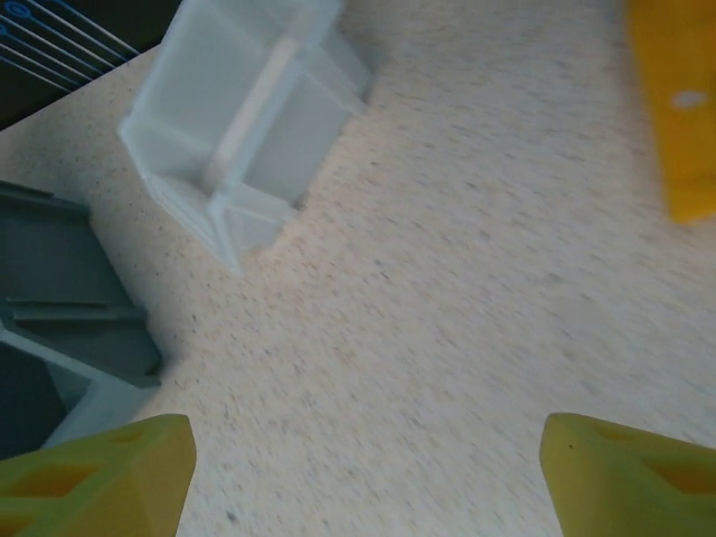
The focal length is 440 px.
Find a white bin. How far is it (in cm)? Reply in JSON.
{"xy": [247, 97], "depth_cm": 36.3}
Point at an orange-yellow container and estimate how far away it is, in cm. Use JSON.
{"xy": [672, 33], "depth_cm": 20.1}
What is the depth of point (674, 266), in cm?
22.6
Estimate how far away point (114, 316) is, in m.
0.361
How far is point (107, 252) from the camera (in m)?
0.419
